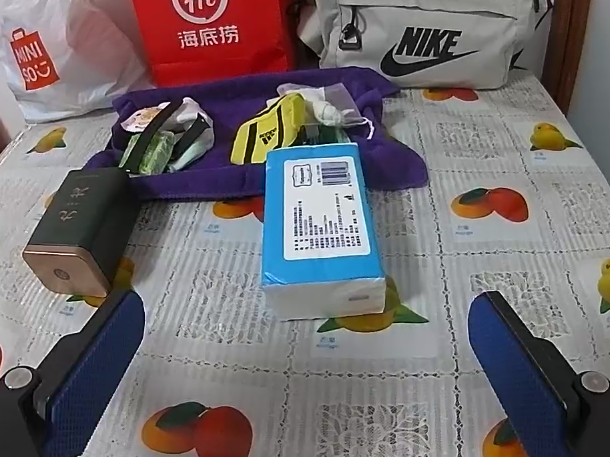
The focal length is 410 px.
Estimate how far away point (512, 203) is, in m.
0.390
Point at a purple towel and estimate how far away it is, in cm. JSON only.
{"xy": [392, 165], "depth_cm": 41.9}
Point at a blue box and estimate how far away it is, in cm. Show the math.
Pixel: (322, 267)
Edge pixels: (263, 236), (373, 227)
Size in pixels = √((373 − 263)² + (236 − 227)²) = 110 px
Physical size ≈ 8.5 cm
Depth = focal length × physical size / size in pixels = 410 × 8.5 / 110 = 31.7 cm
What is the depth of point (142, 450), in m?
0.233
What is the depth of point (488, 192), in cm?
40.8
